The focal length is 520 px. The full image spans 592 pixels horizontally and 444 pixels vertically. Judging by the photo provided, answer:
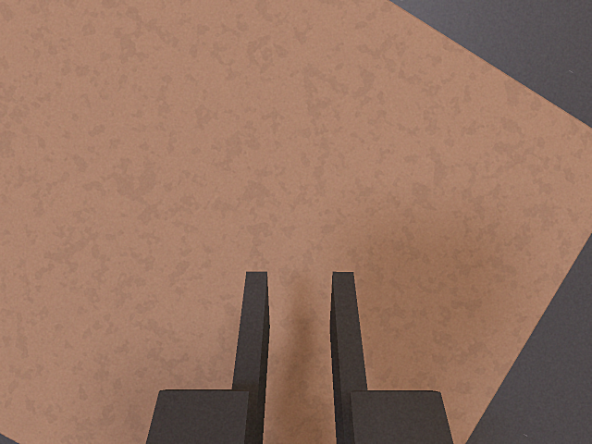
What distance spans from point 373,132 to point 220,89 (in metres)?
0.050

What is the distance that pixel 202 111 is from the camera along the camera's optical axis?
16.4 centimetres

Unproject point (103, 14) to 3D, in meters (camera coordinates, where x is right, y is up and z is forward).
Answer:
(-0.060, 0.064, 0.161)

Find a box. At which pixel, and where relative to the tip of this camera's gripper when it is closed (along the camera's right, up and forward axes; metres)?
(279, 183), offset (-0.006, 0.030, 0.043)

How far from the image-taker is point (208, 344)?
16.6cm

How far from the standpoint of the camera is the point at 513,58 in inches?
8.67

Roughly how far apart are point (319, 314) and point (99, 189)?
8.0 cm

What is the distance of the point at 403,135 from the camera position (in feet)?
0.548

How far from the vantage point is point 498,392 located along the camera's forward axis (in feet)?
0.739

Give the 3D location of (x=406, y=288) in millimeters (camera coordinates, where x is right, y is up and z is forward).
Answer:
(36, -21, 169)

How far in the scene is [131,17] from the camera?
162mm

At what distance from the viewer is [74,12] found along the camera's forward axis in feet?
0.528

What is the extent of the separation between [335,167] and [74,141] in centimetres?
8.2

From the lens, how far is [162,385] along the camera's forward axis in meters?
0.166

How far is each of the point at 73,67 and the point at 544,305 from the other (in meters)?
0.168
